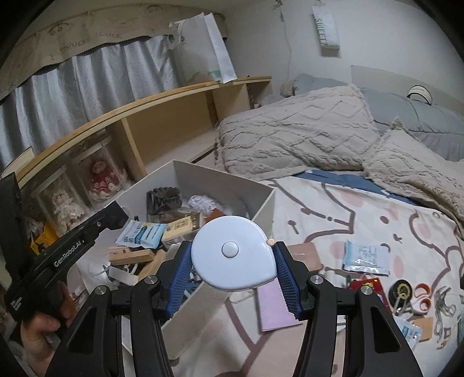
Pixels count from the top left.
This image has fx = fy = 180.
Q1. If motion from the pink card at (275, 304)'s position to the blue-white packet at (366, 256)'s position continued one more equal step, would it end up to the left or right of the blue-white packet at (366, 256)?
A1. right

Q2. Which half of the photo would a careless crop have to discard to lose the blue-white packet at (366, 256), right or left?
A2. right

